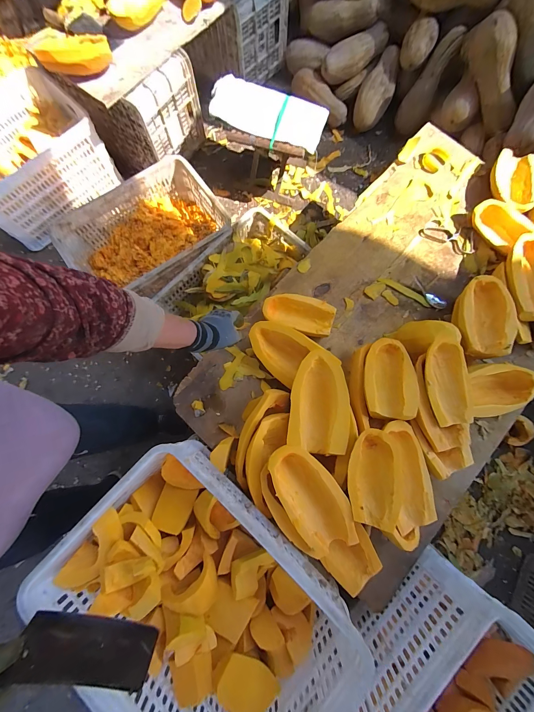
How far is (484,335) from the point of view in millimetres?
665

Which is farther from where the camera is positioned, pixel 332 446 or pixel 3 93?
pixel 3 93

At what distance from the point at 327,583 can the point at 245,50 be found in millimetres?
1796

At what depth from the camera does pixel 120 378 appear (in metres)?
1.084

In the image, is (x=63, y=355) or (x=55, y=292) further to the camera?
(x=63, y=355)

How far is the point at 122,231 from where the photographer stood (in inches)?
41.32

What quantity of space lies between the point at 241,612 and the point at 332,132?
5.603 ft

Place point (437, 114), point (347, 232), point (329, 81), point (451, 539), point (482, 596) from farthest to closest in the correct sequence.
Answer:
point (329, 81) → point (437, 114) → point (451, 539) → point (347, 232) → point (482, 596)

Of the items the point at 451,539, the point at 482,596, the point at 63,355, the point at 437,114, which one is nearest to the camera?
the point at 63,355

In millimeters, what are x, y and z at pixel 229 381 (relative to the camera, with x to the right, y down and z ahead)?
(-97, 66, 731)

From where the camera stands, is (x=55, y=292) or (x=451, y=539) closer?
(x=55, y=292)

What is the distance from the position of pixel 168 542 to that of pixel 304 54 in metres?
1.854

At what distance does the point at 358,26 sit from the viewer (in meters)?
1.125

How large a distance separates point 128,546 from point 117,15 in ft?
4.991

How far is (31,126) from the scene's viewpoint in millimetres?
1067

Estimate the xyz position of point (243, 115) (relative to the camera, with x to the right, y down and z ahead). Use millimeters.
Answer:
(-86, -901, 1047)

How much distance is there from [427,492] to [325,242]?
0.690 metres

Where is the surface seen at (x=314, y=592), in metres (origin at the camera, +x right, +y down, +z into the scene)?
(0.079, 0.396, 0.468)

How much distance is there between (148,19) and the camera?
0.915 meters

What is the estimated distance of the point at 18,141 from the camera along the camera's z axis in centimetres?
109.2

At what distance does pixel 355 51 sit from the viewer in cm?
111.1

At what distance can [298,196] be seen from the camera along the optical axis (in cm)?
124.3

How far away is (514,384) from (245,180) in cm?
123.0
